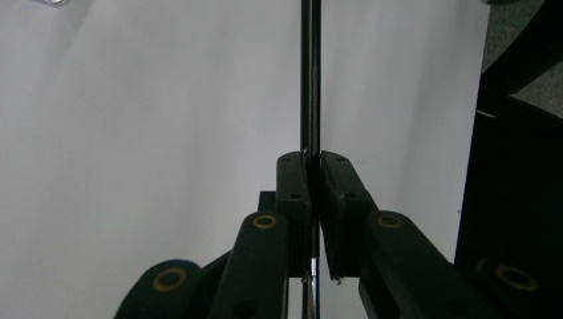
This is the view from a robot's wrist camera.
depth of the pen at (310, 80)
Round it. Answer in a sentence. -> The pen at (310, 80) sits about 9 cm away.
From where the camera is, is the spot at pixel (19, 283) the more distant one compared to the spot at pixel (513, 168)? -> No.
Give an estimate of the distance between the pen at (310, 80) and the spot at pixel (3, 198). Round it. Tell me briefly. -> Just about 21 cm.
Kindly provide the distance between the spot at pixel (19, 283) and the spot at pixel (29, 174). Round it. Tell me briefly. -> Around 6 cm, point to point.
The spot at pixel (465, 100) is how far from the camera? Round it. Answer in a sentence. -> I'd say 21 cm.
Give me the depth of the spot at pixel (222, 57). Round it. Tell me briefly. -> 20 cm or so.
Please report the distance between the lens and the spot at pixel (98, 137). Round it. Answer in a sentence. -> That's 19 cm.
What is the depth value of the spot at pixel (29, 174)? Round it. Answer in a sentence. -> Its depth is about 18 cm.
